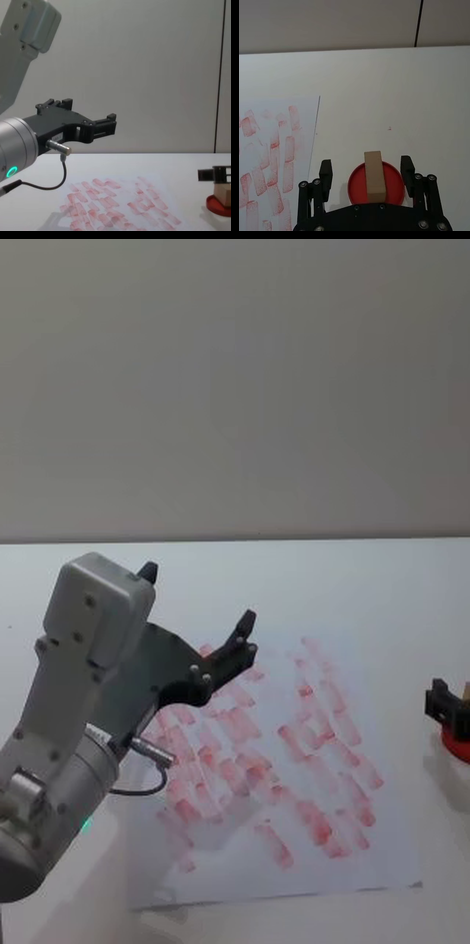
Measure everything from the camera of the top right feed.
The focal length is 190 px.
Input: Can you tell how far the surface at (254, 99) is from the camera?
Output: Its depth is about 34.4 cm.
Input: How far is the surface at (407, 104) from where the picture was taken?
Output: 30.7 cm from the camera.
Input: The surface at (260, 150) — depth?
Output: Somewhere near 27.9 cm.
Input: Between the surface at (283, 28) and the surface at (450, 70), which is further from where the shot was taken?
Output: The surface at (283, 28).
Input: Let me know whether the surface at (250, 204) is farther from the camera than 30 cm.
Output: No
